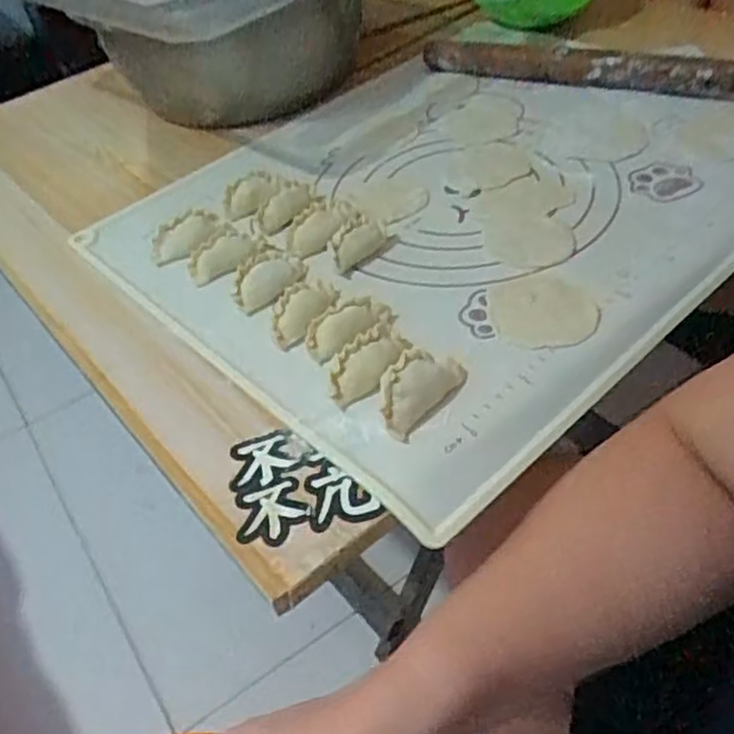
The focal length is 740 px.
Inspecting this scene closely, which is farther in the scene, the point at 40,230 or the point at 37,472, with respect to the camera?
the point at 37,472

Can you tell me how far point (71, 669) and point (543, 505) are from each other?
880mm

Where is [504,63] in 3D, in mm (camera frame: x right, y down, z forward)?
(126, -279, 679)

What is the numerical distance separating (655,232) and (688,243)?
0.022 m

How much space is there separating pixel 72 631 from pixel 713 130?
0.991m

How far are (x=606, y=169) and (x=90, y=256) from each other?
1.303 feet

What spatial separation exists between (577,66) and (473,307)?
31.8 cm

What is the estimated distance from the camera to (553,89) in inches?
25.78

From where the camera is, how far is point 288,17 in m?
0.593

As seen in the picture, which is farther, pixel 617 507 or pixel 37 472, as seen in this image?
pixel 37 472

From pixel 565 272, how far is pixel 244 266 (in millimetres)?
211

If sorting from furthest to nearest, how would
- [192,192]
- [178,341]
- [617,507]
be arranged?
[192,192] → [178,341] → [617,507]

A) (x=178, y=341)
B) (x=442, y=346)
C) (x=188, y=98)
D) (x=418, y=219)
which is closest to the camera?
(x=442, y=346)

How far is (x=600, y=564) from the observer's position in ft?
1.143

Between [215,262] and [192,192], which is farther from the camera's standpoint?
[192,192]

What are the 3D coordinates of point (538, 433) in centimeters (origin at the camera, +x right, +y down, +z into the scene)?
(9.2, 3.6, 39.8)

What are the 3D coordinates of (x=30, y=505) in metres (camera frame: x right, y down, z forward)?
(-0.498, 0.206, 1.096)

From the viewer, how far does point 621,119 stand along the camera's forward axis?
610mm

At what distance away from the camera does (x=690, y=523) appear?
0.354 meters

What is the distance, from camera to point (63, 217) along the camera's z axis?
26.84 inches

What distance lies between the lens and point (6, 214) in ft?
2.123

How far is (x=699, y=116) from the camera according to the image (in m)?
0.604

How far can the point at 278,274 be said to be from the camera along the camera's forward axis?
1.647ft
